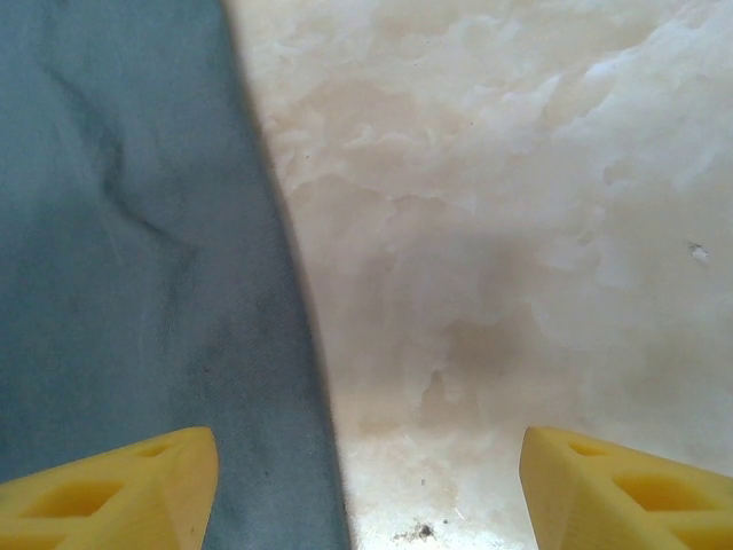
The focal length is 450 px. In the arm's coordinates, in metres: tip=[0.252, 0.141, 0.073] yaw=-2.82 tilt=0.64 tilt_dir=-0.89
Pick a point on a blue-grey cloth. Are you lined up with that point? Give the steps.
Blue-grey cloth: pixel (154, 320)
Going straight down, the gripper lands at: (415, 407)
Offset right in the image ~ -0.102 m
Offset up in the image ~ 0.031 m
Image right, in the arm's axes = (cos(yaw), sin(yaw)) = (cos(-2.82), sin(-2.82)) = (-0.949, -0.316)
Image up, in the arm's axes = (-sin(yaw), cos(yaw)) = (0.316, -0.949)
Move = offset right * image right + offset up * image up = -0.102 * (-0.949, -0.316) + 0.031 * (0.316, -0.949) = (0.107, 0.003) m
Goal = tip + move = (0.252, 0.141) + (0.107, 0.003) = (0.359, 0.144) m
Distance to move = sqrt(0.107**2 + 0.003**2) = 0.107 m
Lined up (within 0.02 m)? 0.107 >= 0.02, so no
